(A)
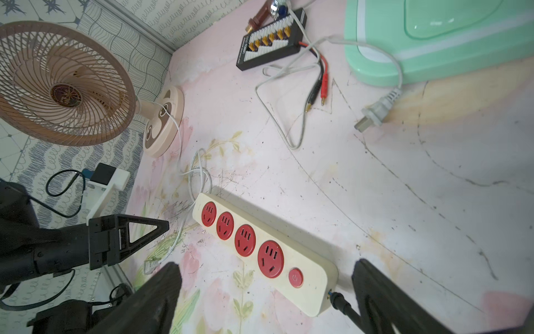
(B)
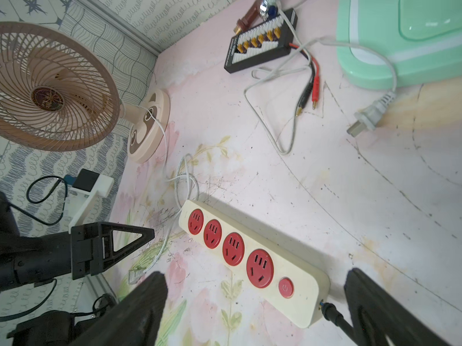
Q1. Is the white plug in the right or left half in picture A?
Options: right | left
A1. right

